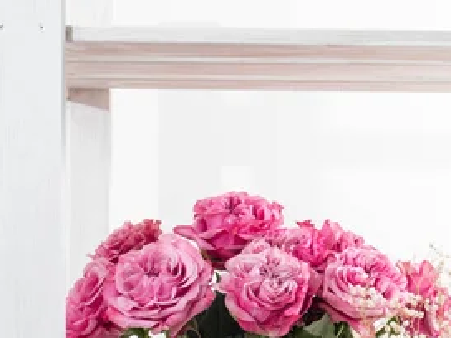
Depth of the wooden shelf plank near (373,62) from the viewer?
154 cm
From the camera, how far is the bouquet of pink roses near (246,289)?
152 cm
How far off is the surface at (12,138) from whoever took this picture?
148 cm
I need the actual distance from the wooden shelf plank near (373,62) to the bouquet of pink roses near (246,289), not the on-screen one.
20 cm
